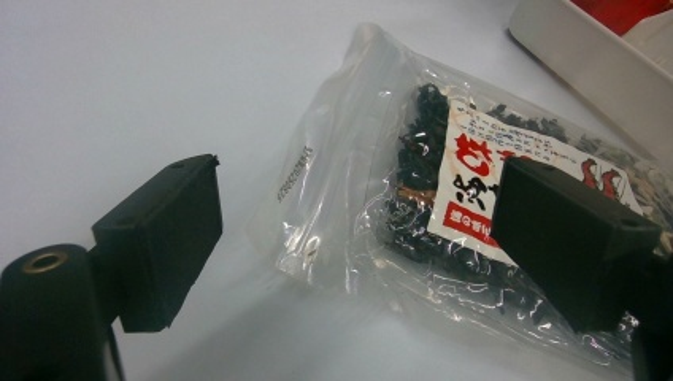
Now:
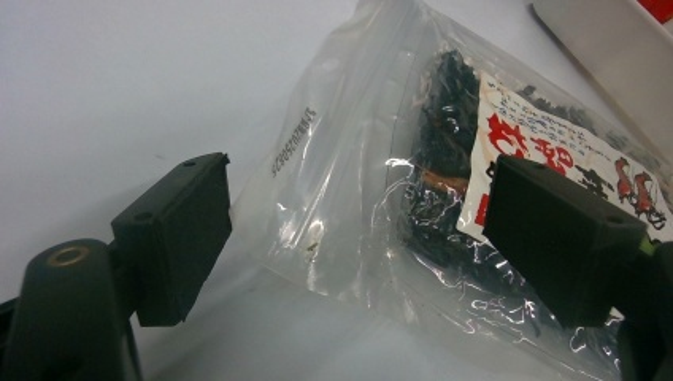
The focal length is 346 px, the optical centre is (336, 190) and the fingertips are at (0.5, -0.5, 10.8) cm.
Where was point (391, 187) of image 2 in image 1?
[370, 202]
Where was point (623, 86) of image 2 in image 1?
[600, 93]
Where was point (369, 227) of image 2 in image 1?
[352, 234]
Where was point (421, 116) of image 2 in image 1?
[397, 143]
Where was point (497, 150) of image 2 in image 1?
[463, 164]
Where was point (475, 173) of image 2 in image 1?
[442, 185]
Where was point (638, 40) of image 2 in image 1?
[603, 51]
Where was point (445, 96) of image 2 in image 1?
[418, 124]
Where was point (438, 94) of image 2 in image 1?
[414, 122]
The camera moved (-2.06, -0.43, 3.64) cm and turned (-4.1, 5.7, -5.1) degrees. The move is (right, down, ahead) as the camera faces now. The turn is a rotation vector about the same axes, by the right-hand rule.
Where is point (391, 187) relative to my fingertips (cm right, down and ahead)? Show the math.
Same point in image 1: (370, 202)
Lens distortion: small
Corrected for the turn = (370, 202) rotated by (4.1, -5.7, 5.1) degrees = (335, 179)
Parallax in x = 335 − 391 = -56 px
Pixels from centre = 335 − 336 = -1 px
Depth = (focal length × move right − pixels from centre × move ahead) / parallax = (346 × (-2.06) − (-1) × 3.64) / (-56) = (-712.76 − (-3.64)) / (-56) = -709.12 / (-56) = 12.7 cm
Right of the camera = (x − centre x) × depth / focal length = (391 − 336) × 12.7 / 346 = 2.0 cm
Down from the camera = (y − centre y) × depth / focal length = (187 − 190) × 12.7 / 346 = -0.1 cm
Offset = (right, down, depth) − fingertips = (2.0, -0.1, 12.7) − (0.5, -0.5, 10.8) = (1.5, 0.4, 1.9) cm
Between the fingers? no
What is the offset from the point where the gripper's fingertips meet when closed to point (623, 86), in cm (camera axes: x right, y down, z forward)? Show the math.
Same point in image 1: (600, 93)
Lens distortion: small
Corrected for the turn = (600, 93) rotated by (4.1, -5.7, 5.1) degrees = (562, 95)
Parallax in x = 562 − 623 = -61 px
Pixels from centre = 562 − 336 = 226 px
Depth = (focal length × move right − pixels from centre × move ahead) / parallax = (346 × (-2.06) − 226 × 3.64) / (-61) = (-712.76 − 822.64) / (-61) = -1535.4 / (-61) = 25.2 cm
Right of the camera ≈ 21.1 cm
Down from the camera ≈ -7.7 cm
Offset = (right, down, depth) − fingertips = (21.1, -7.7, 25.2) − (0.5, -0.5, 10.8) = (20.6, -7.2, 14.4) cm
Between the fingers? no
